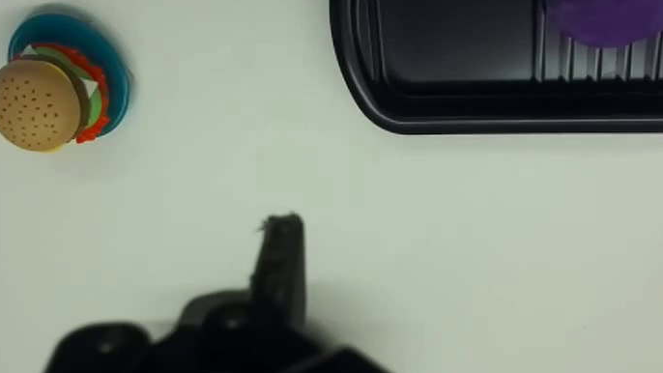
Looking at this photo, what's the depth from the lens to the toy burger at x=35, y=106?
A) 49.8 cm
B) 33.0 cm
A

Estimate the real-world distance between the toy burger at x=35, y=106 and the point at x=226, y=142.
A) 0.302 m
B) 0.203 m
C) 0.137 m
C

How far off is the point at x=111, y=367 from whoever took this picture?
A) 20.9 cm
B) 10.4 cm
B

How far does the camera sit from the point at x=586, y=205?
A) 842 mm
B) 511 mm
B

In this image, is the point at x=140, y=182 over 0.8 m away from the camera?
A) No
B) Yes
A

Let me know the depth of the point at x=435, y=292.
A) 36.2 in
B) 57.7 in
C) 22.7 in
C

